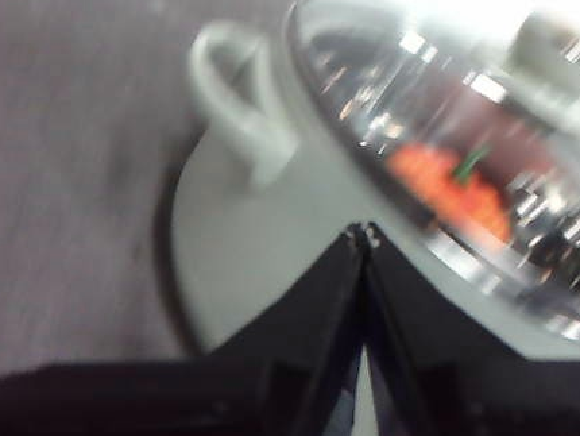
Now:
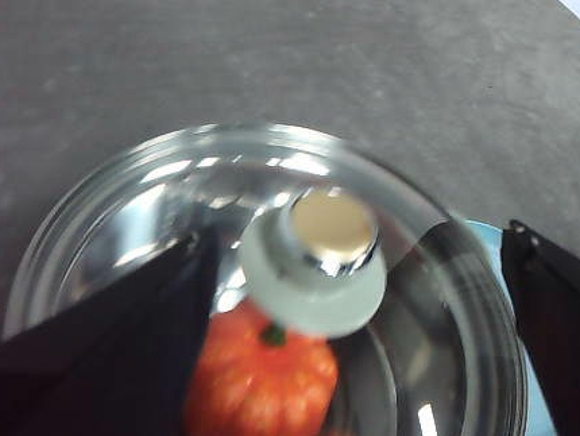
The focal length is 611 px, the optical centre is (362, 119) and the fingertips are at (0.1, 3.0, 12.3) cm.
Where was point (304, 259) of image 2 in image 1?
[552, 42]
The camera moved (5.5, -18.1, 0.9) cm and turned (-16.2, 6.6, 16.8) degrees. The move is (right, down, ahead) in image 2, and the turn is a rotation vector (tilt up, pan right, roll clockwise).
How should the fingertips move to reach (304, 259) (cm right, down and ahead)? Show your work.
Match in image 1: (552, 42)
Lens distortion: small
With the camera's turn undone = (552, 42) rotated by (16.2, -6.6, -16.8) degrees = (433, -185)
Parallax in y = -185 - 259 = -444 px
Pixels from centre = -185 - 119 = -304 px
Depth = (focal length * move down - pixels from centre * move ahead) / parallax = (611 * (-18.1) - (-304) * 0.9) / (-444) = (-11059.1 - (-273.6)) / (-444) = -10785.5 / (-444) = 24.3 cm
Right of the camera = (x - centre x) * depth / focal length = (304 - 362) * 24.3 / 611 = -2.3 cm
Down from the camera = (y - centre y) * depth / focal length = (259 - 119) * 24.3 / 611 = 5.6 cm
Offset = (right, down, depth) - fingertips = (-2.3, 5.6, 24.3) - (0.1, 3.0, 12.3) = (-2.4, 2.6, 12.0) cm
Between the fingers? no
